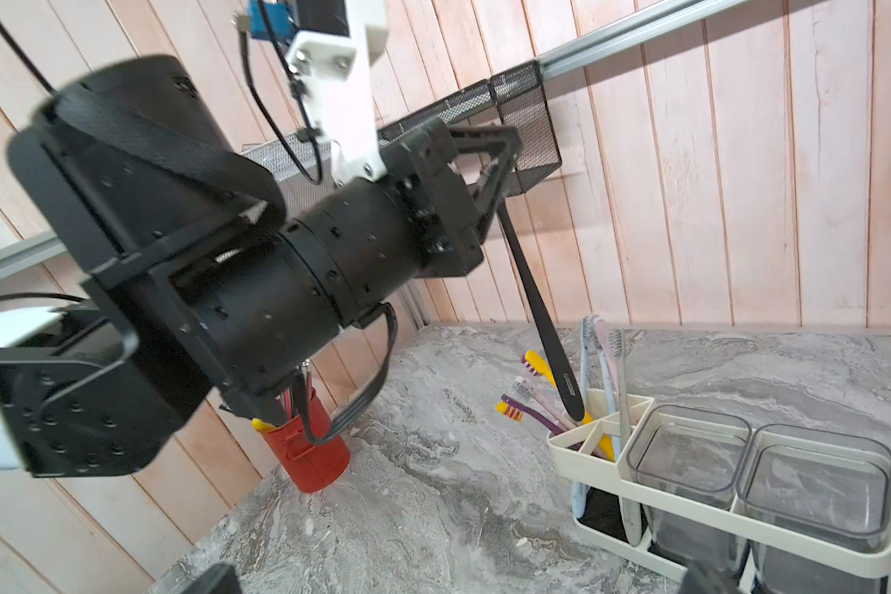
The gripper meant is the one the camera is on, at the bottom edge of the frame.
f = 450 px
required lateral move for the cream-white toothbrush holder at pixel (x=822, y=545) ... right
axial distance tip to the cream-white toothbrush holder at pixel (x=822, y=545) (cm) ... 12.7
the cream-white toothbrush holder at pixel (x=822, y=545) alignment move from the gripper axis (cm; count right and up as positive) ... 21.3, -13.8
